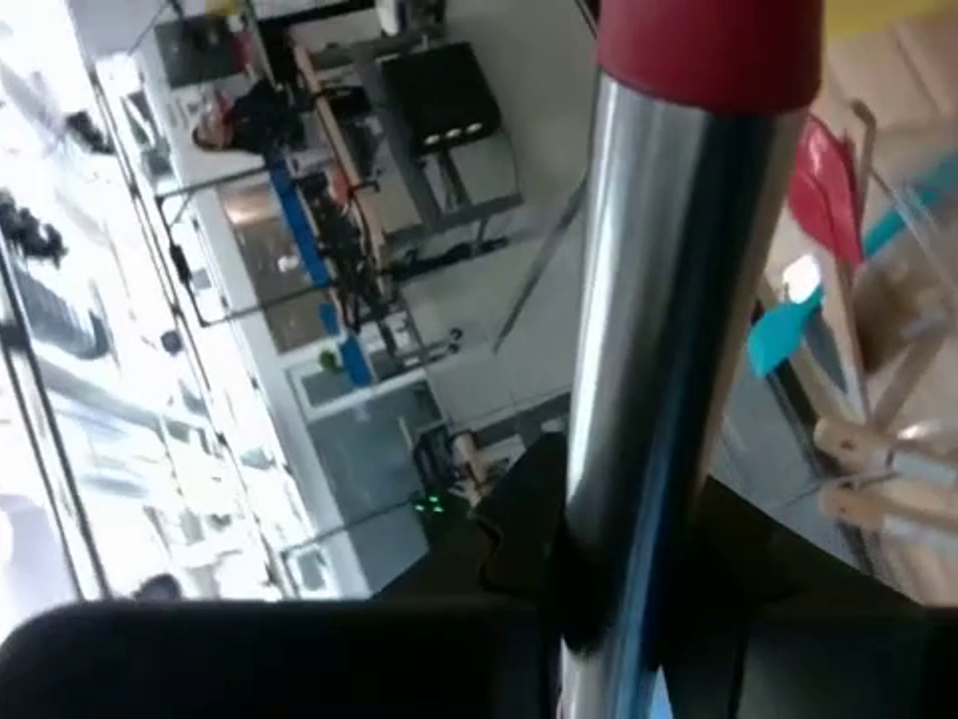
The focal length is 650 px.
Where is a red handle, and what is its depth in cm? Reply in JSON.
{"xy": [711, 42], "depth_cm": 4.5}
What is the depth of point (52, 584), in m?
2.254
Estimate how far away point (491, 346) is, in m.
3.848
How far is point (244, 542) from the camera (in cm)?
351.0
